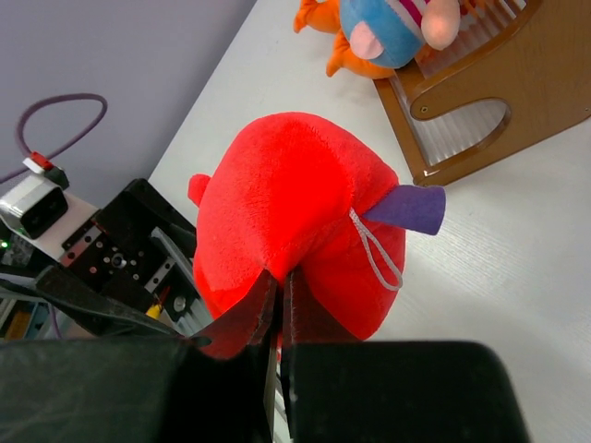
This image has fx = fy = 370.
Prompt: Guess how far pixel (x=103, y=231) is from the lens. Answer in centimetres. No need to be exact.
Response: Somewhere near 34 cm.

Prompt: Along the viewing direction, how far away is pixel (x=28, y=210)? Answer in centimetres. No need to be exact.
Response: Estimated at 28 cm.

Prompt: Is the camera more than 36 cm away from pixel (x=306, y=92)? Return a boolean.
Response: true

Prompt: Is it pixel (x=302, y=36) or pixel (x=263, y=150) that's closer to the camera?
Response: Pixel (x=263, y=150) is in front.

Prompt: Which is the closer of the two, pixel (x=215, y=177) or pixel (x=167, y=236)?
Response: Pixel (x=215, y=177) is in front.

